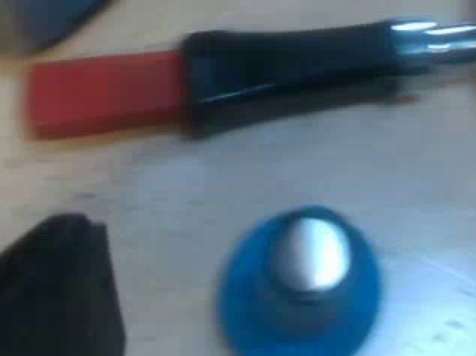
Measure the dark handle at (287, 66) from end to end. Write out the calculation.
Real size ≈ 6.7 cm
Edge pixels: (188, 86), (393, 46)
Apparent size = √((393 − 188)² + (86 − 46)²) = 209 px
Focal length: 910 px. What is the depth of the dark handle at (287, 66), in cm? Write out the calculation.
Depth = focal length × real size ÷ apparent size = 910 × 6.7 ÷ 209 = 29.2 cm
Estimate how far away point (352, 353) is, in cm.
27.5
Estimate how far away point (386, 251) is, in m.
0.294
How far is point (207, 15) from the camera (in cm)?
32.3
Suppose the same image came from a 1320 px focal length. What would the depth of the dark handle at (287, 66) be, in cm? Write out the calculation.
Depth = focal length × real size ÷ apparent size = 1320 × 6.7 ÷ 209 = 42.3 cm
